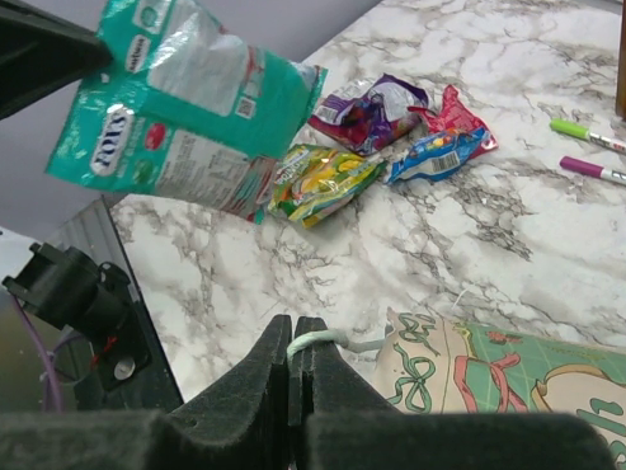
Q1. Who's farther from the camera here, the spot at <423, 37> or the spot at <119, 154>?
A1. The spot at <423, 37>.

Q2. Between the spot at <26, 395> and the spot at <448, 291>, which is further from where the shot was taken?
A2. The spot at <26, 395>.

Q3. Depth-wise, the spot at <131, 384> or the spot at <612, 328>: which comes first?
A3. The spot at <612, 328>.

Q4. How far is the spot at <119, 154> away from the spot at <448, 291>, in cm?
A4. 34 cm.

